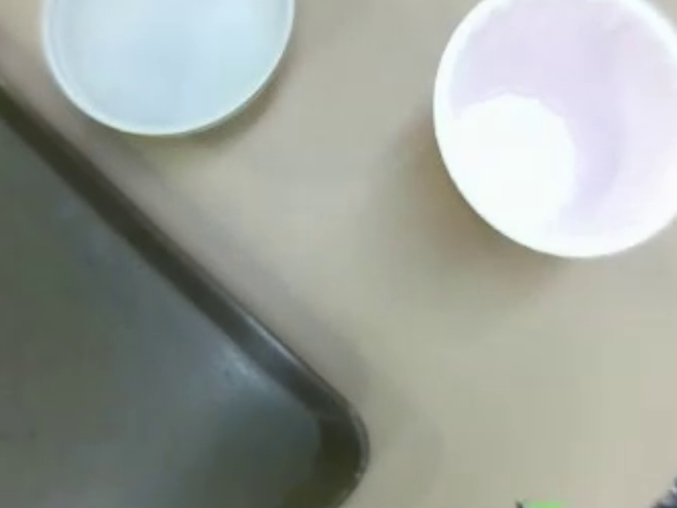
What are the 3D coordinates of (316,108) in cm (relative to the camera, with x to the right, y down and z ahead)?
(-1.0, -6.9, 34.5)

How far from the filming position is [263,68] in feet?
1.100

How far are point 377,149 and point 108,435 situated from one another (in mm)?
185

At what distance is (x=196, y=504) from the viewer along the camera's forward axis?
0.326 m

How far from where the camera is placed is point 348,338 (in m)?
0.346

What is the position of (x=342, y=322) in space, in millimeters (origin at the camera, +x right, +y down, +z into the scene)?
(2, 32, 346)

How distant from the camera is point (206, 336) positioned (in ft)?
1.086

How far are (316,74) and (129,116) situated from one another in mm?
91

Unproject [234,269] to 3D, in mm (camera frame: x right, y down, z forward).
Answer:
(-48, 7, 341)

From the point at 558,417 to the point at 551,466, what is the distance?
0.025m

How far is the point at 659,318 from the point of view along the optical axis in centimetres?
36.3

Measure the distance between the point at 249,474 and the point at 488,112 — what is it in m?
0.200

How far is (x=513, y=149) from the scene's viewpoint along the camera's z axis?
336 millimetres

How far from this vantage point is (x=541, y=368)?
35.6 centimetres

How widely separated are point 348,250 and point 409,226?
31 mm

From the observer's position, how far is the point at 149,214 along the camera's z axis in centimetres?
33.7

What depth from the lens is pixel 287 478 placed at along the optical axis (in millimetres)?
331

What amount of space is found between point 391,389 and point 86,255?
15.7cm
